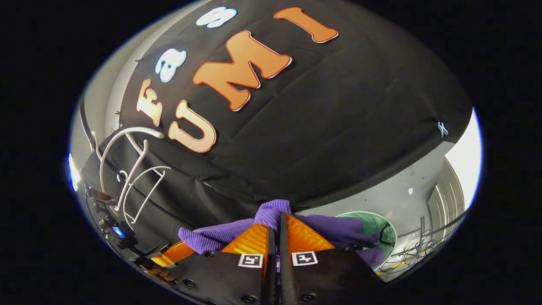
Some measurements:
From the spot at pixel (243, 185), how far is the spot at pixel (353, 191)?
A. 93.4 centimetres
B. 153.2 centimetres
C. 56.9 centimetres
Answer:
A
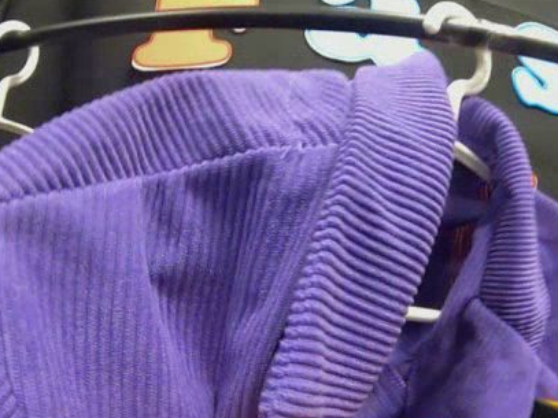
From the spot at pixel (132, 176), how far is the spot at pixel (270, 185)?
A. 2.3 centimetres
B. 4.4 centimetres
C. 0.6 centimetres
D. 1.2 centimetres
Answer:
B
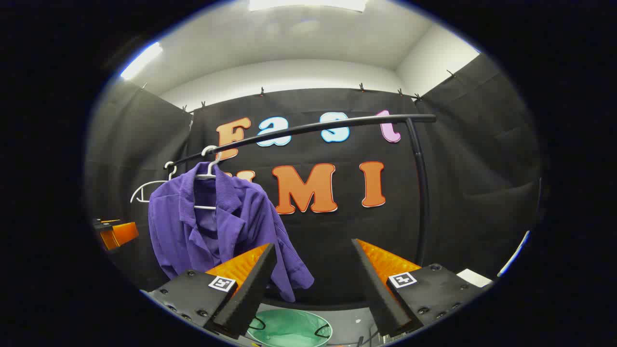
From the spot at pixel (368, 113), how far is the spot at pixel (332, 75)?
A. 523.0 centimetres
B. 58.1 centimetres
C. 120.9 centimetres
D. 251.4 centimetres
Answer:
B
